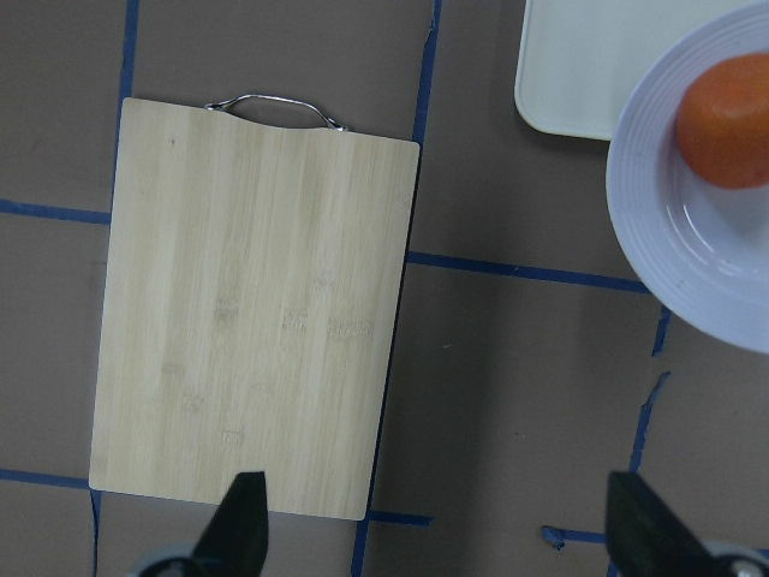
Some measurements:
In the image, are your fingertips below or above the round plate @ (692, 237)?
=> below
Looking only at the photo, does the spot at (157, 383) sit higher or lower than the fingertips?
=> higher
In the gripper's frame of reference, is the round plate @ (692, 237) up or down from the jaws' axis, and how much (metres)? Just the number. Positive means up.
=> 0.071
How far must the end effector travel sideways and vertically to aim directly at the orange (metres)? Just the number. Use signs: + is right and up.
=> 0.171, 0.133
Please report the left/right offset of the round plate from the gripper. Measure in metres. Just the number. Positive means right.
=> 0.174
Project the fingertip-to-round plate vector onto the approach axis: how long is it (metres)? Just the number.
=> 0.187
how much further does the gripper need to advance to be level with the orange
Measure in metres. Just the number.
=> 0.157
